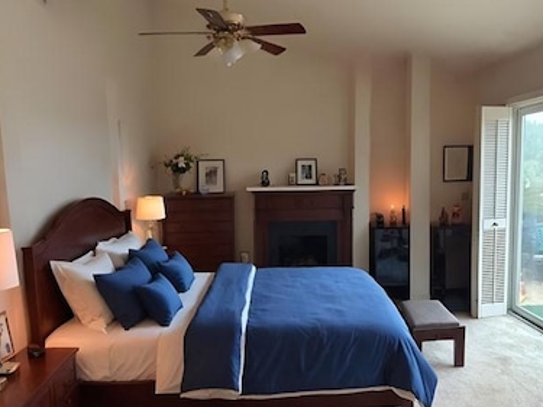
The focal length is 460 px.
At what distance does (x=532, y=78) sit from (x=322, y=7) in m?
2.08

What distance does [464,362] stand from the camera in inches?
137

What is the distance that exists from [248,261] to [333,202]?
128 cm

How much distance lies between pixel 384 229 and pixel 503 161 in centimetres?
146

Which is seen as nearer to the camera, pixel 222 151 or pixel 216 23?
pixel 216 23

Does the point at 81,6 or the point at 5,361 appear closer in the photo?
the point at 5,361

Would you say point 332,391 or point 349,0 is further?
point 349,0

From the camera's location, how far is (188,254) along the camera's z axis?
5415 mm

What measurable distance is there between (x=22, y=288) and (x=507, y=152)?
14.6 feet

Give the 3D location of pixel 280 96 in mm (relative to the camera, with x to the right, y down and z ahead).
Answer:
(127, -1273, 5668)

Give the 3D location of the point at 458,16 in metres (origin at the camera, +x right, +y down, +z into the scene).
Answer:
(1.62, -1.60, 3.96)

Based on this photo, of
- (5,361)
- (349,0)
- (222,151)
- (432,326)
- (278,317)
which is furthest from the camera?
(222,151)

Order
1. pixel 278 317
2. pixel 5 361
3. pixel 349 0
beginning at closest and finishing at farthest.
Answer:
pixel 5 361
pixel 278 317
pixel 349 0

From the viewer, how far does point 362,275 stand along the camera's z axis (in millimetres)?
4050

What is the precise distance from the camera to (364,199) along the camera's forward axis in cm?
543

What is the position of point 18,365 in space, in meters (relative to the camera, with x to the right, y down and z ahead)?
(-1.26, 0.82, 2.41)

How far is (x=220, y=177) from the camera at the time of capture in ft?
18.5

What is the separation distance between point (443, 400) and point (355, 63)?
3.92 meters

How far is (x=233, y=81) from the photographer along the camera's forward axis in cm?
566

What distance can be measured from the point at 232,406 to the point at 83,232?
1.68m

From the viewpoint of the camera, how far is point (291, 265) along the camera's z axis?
5558mm

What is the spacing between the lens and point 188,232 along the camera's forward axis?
539cm

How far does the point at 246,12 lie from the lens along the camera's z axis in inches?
197
